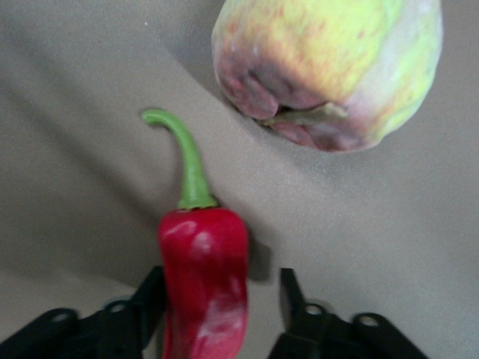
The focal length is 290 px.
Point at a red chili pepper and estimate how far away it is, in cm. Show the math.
Pixel: (202, 235)
Edges: (158, 237), (245, 229)
Size in the image = sqrt((245 - 158)^2 + (237 - 229)^2) = 87 px
Physical size: about 3.8 cm
Distance = focal length * physical size / size in the image = 290 * 3.8 / 87 = 12.7 cm
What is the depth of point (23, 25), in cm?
11.9
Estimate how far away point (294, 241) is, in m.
0.160
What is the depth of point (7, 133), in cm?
12.7
